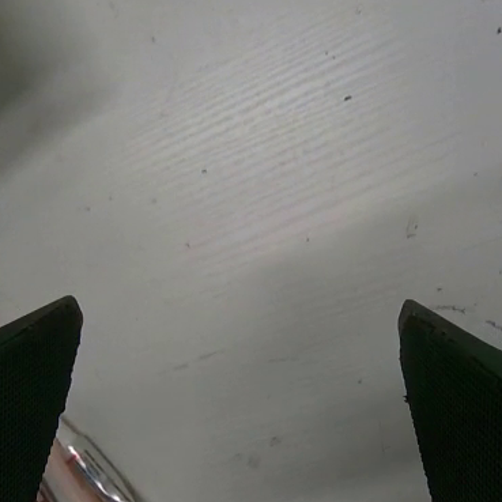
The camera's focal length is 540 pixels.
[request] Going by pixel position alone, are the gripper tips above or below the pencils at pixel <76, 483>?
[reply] Above
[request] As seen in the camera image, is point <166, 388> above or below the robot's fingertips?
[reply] Below
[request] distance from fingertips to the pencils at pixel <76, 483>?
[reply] Approx. 7.2 inches
